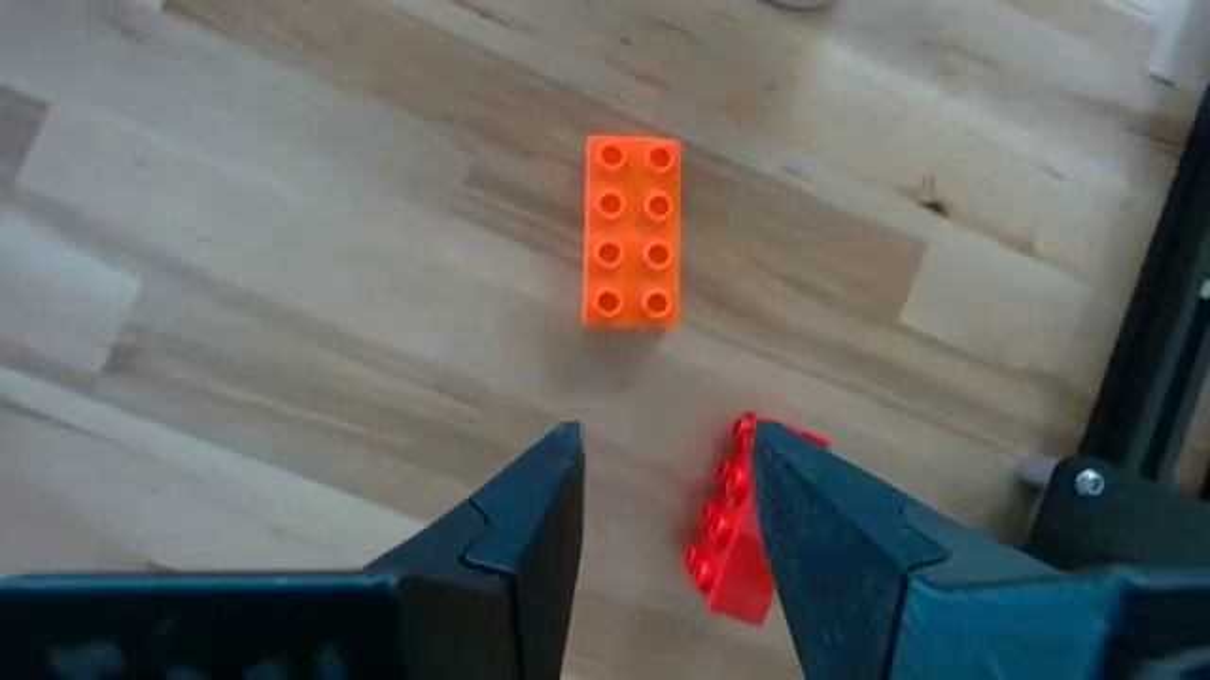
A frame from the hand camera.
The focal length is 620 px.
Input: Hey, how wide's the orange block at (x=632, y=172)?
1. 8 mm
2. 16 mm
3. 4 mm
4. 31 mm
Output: 4. 31 mm
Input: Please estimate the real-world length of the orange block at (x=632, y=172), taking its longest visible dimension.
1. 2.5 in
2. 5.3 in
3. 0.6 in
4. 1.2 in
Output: 1. 2.5 in
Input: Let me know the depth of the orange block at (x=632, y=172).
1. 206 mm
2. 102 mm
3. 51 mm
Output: 1. 206 mm
